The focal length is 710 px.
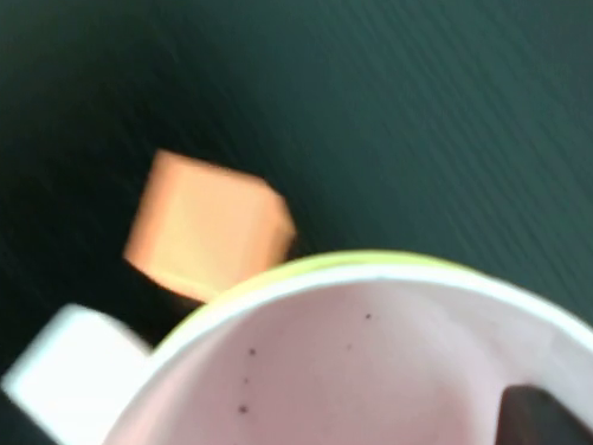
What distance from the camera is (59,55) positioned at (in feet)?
1.012

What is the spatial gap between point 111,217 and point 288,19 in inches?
4.36

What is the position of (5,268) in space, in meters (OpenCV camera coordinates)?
(-0.117, 0.018, 0.285)

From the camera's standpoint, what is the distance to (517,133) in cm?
28.5

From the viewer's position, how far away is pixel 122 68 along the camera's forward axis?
304 millimetres

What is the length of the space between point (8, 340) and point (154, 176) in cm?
8.6

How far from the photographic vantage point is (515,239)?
0.275 meters

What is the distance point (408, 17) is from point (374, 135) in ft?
0.175

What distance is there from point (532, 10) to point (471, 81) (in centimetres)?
3.9

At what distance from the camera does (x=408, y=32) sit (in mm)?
298

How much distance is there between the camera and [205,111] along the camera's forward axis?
296 mm

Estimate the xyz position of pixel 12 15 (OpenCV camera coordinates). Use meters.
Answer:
(-0.125, -0.091, 0.316)

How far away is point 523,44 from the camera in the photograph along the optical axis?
0.965 feet

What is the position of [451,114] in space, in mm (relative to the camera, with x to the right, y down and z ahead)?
(62, -43, 288)

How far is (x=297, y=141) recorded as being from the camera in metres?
0.290

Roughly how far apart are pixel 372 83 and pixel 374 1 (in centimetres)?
3.7

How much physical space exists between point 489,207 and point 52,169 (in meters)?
0.176

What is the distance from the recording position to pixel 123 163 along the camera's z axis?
0.292 meters
